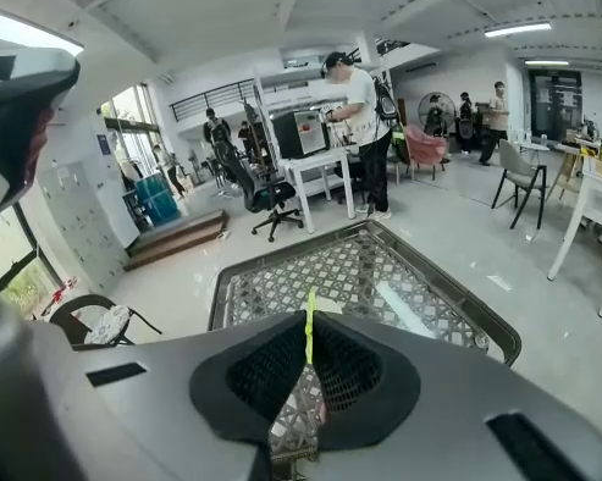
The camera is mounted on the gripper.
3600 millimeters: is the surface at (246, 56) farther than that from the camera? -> yes
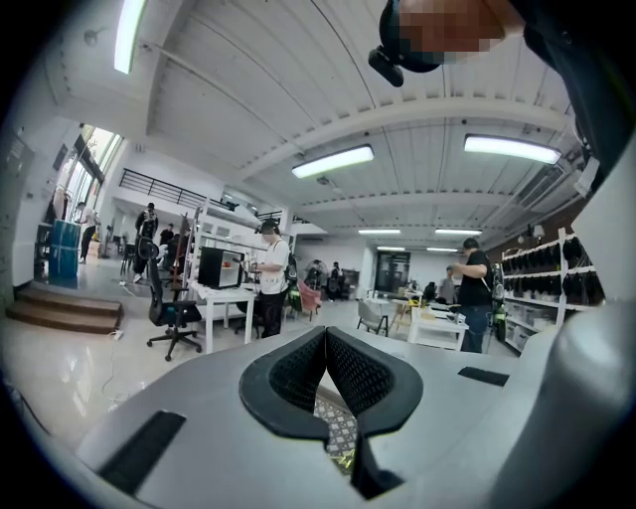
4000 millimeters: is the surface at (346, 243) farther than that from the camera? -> yes
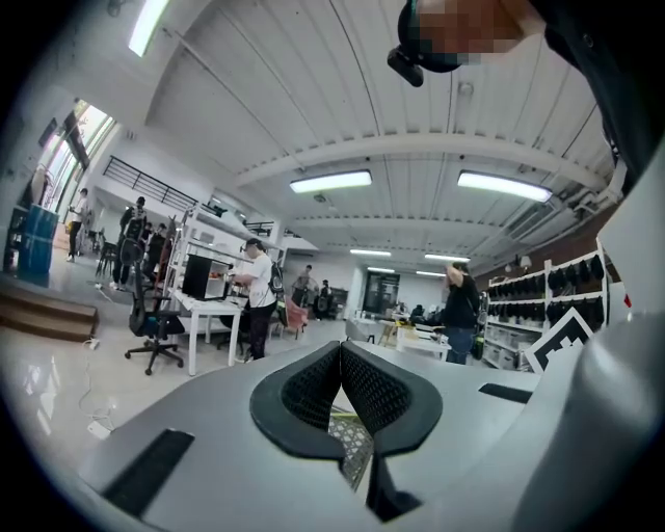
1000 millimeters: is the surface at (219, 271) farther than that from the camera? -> yes
